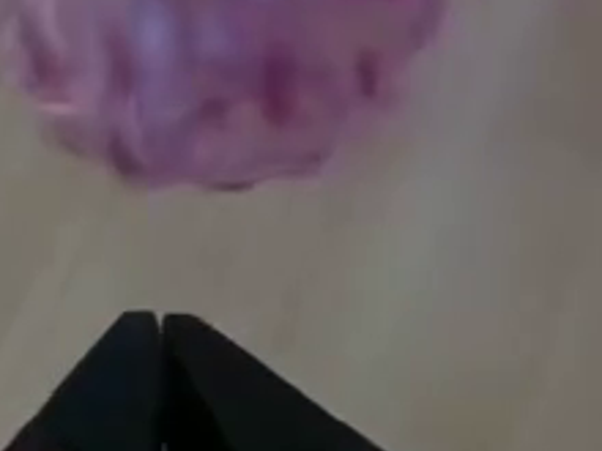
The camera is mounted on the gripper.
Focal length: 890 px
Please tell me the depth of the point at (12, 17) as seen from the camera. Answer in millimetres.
153 millimetres
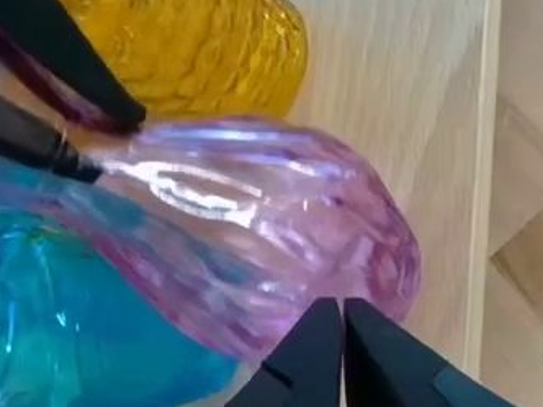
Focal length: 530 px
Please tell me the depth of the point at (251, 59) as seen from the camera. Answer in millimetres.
178 millimetres
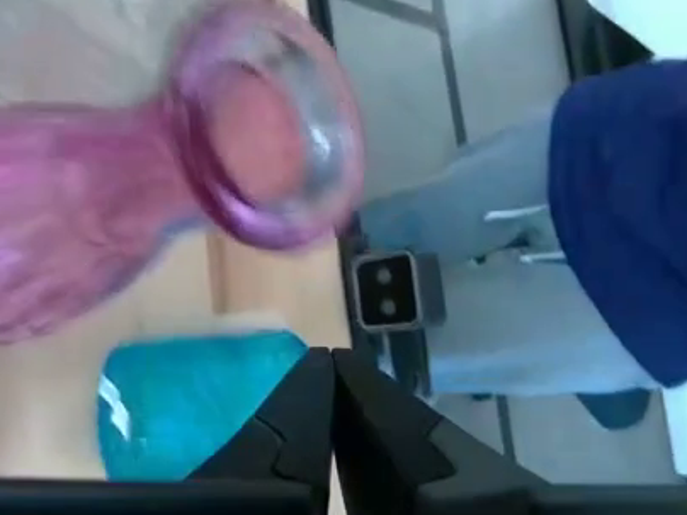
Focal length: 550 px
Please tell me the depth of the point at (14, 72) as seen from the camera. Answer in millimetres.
185 millimetres
